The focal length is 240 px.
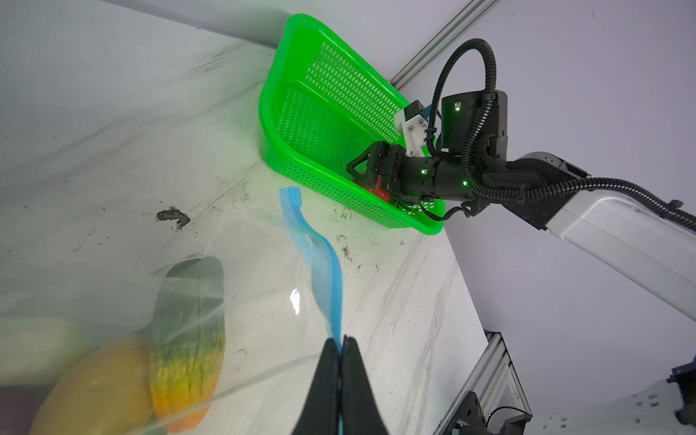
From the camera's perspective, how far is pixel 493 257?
0.647 metres

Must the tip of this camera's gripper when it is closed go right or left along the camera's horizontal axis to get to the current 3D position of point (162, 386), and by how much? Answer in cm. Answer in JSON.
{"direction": "left", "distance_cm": 14.1}

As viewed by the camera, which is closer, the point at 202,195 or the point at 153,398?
the point at 153,398

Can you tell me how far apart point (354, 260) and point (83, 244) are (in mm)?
336

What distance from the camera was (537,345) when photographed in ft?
2.009

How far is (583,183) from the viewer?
221mm

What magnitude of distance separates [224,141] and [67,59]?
0.550 ft

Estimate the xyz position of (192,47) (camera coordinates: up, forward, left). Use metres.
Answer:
(0.230, 0.360, 0.219)

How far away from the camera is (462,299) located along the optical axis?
600 millimetres

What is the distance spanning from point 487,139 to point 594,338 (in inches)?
22.63

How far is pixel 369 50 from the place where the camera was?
1.954ft

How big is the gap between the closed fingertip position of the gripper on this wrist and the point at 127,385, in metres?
0.192

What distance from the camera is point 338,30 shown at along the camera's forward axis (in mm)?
513

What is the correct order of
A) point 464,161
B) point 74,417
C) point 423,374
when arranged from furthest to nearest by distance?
1. point 423,374
2. point 464,161
3. point 74,417

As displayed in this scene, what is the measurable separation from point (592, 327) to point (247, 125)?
0.792 metres

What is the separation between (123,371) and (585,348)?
0.814m

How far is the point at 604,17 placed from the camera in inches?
17.39

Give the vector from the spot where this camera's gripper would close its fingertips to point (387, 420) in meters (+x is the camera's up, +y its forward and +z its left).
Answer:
(-0.245, 0.283, -0.071)

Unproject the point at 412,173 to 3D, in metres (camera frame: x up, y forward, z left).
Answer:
(0.055, 0.350, -0.101)

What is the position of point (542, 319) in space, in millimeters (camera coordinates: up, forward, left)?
(-238, 595, -487)

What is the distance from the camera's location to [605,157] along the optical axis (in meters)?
0.471

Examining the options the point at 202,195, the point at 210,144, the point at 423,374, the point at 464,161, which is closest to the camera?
the point at 464,161

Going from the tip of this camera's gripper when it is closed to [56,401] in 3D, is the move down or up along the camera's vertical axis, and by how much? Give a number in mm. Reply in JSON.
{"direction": "down", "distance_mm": 66}

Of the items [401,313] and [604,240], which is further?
[401,313]

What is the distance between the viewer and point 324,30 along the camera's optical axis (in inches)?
15.90

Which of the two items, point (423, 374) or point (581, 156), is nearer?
point (423, 374)

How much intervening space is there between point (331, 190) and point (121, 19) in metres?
0.340
